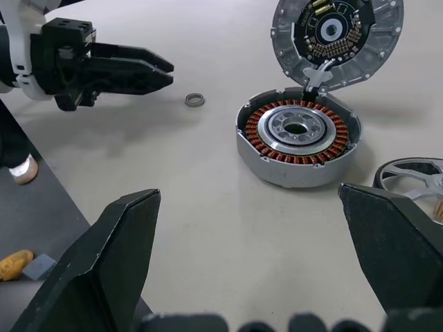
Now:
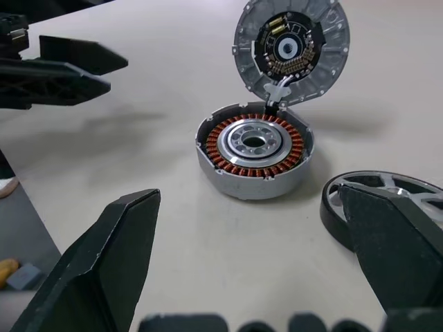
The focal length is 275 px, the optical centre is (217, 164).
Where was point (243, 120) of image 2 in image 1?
[281, 106]
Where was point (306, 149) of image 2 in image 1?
[350, 135]
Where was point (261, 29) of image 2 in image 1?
[303, 10]
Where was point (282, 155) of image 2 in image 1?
[328, 142]
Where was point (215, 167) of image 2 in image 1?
[260, 154]
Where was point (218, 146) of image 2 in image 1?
[259, 133]
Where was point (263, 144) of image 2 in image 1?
[305, 130]
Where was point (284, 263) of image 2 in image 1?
[336, 253]
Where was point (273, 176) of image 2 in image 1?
[321, 163]
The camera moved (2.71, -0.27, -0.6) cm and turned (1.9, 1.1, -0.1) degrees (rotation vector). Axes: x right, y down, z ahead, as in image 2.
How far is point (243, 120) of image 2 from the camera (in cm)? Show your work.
In image 1: (281, 106)
Lens distortion: small
With the camera's turn undone = (281, 106) rotated by (-1.9, -1.1, 0.1) degrees = (275, 116)
Disparity in x = 275 - 243 = 32 px
Pixels from centre = 275 - 217 = 58 px
Depth = (focal length * move right - pixels from centre * move ahead) / disparity = (275 * 2.71 - 58 * (-0.6)) / 32 = (745.25 - (-34.8)) / 32 = 780.05 / 32 = 24.4 cm
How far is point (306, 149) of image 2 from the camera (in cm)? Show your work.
In image 1: (350, 135)
Lens distortion: small
With the camera's turn undone = (350, 135) rotated by (-1.9, -1.1, 0.1) degrees = (343, 145)
Disparity in x = 343 - 306 = 37 px
Pixels from centre = 343 - 217 = 126 px
Depth = (focal length * move right - pixels from centre * move ahead) / disparity = (275 * 2.71 - 126 * (-0.6)) / 37 = (745.25 - (-75.6)) / 37 = 820.85 / 37 = 22.2 cm
